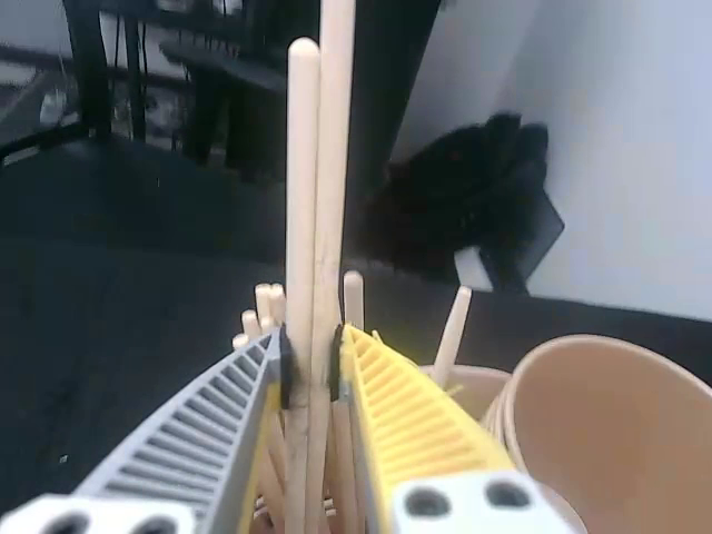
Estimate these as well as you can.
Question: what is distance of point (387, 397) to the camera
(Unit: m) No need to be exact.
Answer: 0.10 metres

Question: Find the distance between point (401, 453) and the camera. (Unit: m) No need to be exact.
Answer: 0.09 metres

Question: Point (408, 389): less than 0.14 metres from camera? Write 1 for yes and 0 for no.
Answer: 1

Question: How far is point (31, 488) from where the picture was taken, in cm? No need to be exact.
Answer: 28 centimetres

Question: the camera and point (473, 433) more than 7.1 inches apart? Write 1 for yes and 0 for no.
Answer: 0

